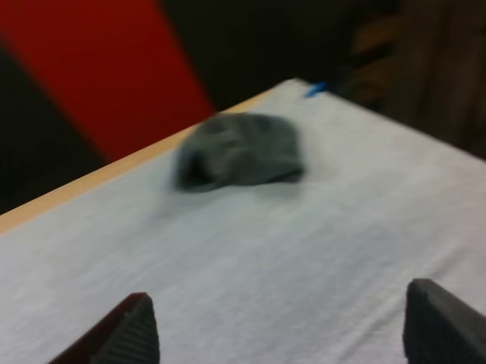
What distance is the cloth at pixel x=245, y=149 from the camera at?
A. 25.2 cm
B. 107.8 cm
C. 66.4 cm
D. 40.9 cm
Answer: C.
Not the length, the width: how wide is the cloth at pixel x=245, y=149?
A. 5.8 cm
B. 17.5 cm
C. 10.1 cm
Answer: B.
